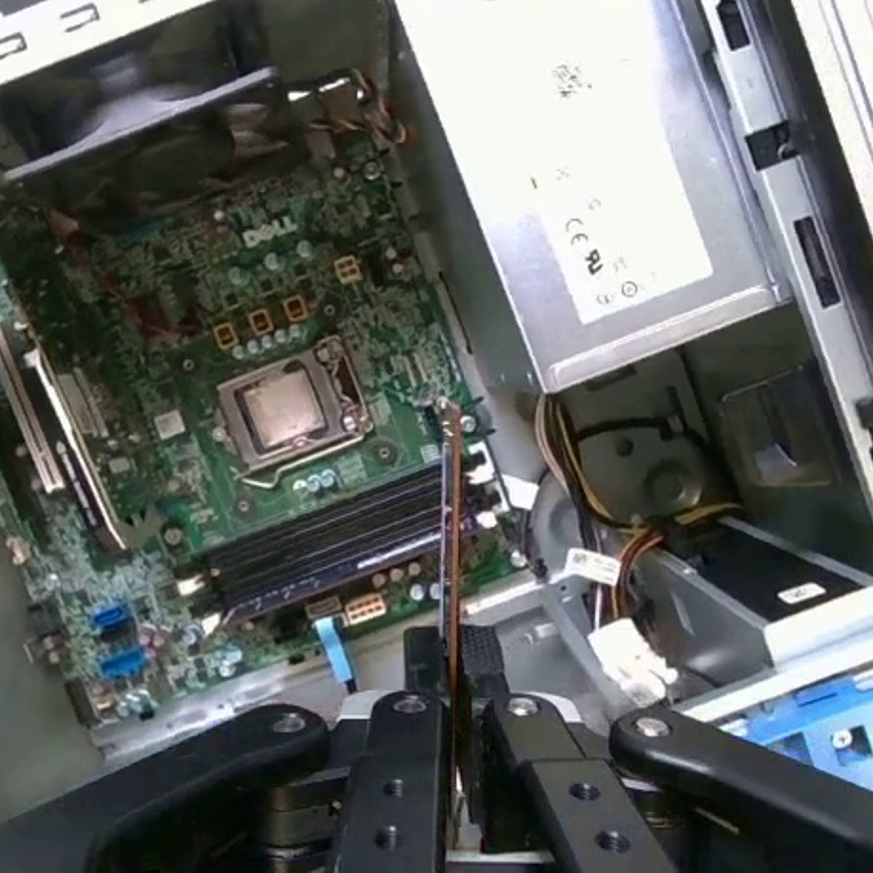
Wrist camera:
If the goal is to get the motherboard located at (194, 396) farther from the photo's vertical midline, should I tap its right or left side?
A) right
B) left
A)
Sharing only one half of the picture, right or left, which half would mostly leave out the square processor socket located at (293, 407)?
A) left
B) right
B)
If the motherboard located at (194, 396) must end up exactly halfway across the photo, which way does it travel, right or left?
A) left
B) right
B)
